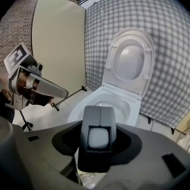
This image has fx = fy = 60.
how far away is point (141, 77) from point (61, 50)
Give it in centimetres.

About 101.4 centimetres.

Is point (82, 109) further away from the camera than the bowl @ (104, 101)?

No.

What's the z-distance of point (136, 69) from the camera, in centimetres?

About 34.7 centimetres.

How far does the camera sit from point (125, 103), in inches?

About 14.6 inches.

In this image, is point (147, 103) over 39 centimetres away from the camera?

Yes.

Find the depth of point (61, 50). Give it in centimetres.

About 61.0 centimetres.

